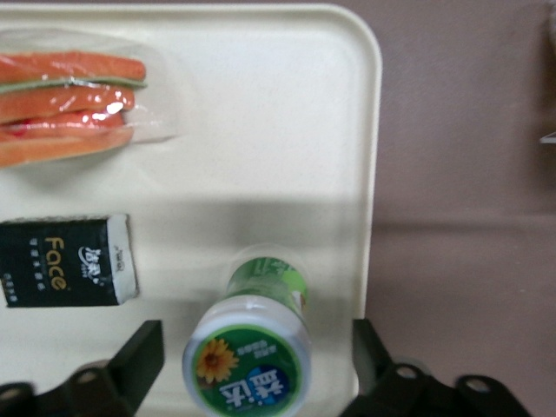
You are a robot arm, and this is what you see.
- Find: distance between gripper tips and the green gum at pixel [253, 356].
1. 85 millimetres 2. 21 millimetres 3. 42 millimetres
- 2. 21 millimetres
- From the fingertips, how far forward (along the gripper axis) is the cream tray at pixel [261, 130]?
1. 263 millimetres 2. 125 millimetres 3. 59 millimetres 4. 28 millimetres
- 3. 59 millimetres
- In this wrist-cam shot, should you move up or down to point straight at the cream tray at pixel [261, 130]?
1. down 2. up
- 2. up
